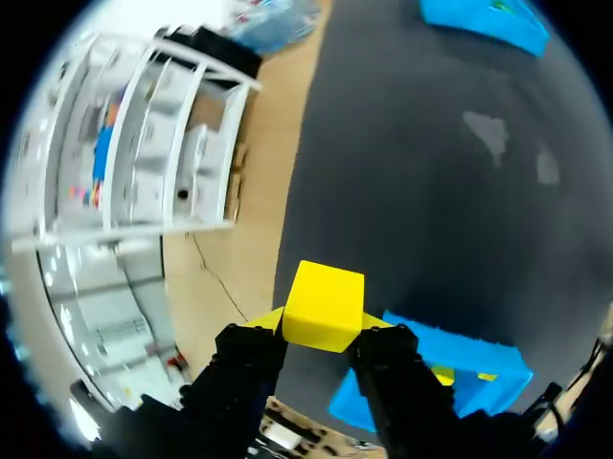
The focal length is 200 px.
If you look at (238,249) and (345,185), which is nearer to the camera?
(345,185)

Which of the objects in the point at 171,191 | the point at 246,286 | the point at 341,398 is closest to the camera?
the point at 341,398

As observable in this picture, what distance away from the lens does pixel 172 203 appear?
0.948 m

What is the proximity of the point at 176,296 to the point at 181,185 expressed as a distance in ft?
5.931

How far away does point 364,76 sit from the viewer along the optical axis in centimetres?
21.2

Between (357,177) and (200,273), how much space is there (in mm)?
1886

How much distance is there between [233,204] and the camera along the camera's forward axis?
1342 millimetres

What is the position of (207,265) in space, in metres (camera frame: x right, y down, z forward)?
(-0.963, 0.280, 1.593)

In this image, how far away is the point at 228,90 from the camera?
1.163 metres

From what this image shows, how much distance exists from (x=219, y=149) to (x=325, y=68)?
114.7 cm

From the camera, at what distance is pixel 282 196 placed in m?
1.169

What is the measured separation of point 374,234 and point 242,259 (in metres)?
1.285

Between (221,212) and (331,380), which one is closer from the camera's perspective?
(331,380)

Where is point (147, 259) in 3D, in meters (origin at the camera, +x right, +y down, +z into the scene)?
(-2.345, 0.358, 2.056)

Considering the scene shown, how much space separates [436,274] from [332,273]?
14.3cm

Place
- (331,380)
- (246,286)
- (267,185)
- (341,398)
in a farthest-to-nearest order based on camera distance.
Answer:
(246,286)
(267,185)
(331,380)
(341,398)

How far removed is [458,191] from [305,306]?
199 mm

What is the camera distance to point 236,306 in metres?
1.445

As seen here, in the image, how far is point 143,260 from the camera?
6.570ft

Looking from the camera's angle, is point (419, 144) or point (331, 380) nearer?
point (419, 144)

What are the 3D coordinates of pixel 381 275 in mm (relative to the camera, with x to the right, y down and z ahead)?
(79, 50, 229)

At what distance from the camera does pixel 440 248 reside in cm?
19.4

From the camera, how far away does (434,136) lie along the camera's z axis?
0.185m
